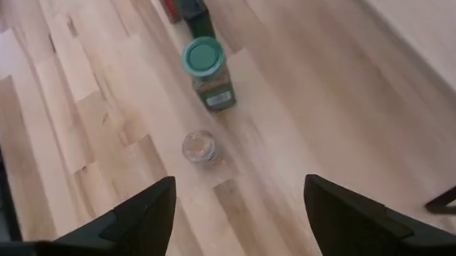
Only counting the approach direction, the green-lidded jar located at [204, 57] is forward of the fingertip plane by 18.4cm.
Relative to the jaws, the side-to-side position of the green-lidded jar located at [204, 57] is 2.4cm to the left.
